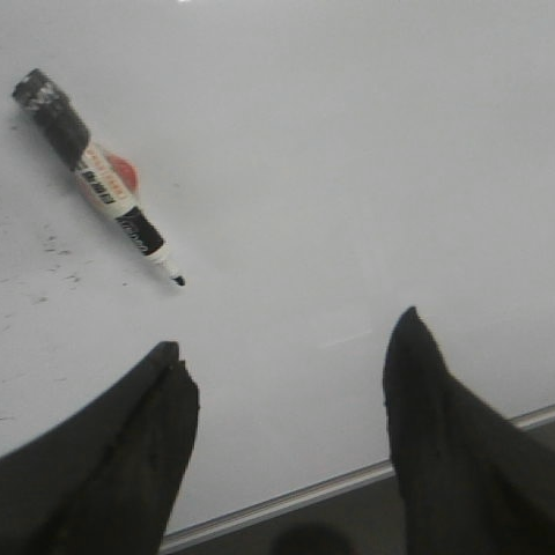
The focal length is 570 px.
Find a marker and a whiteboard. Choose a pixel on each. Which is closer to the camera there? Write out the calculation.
Marker: at (105, 176), depth ≈ 29.5 cm
Whiteboard: at (349, 161), depth ≈ 35.4 cm
Comparison: 29.5 < 35.4
Answer: marker
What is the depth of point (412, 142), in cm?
35.9
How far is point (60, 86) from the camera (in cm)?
29.8
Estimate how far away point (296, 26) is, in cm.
31.5
